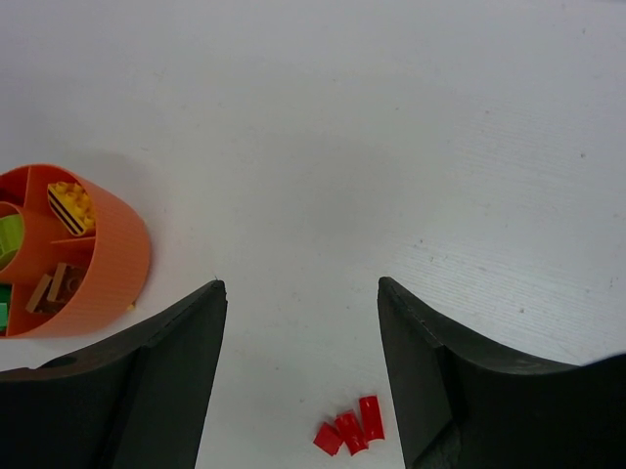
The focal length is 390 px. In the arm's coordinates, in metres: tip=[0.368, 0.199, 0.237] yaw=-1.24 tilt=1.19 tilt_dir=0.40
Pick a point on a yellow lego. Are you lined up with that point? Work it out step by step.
Yellow lego: at (70, 202)
Spot straight below the gripper: (351, 329)
Offset right in the picture ≈ -0.234 m
Offset up in the picture ≈ 0.108 m
Picture right, in the arm's axes = (cos(yaw), sin(yaw)) = (cos(-1.24), sin(-1.24)) = (0.325, -0.946)
Picture up, in the arm's axes = (-sin(yaw), cos(yaw)) = (0.946, 0.325)
Move = offset right · picture right + offset up · picture up = -0.234 · (0.325, -0.946) + 0.108 · (0.946, 0.325) = (0.026, 0.256) m
Goal = tip + move = (0.368, 0.199) + (0.026, 0.256) = (0.394, 0.455) m
Distance to move = √(0.026² + 0.256²) = 0.257 m
Lined up (within 0.02 m)? 0.257 ≥ 0.02, so no
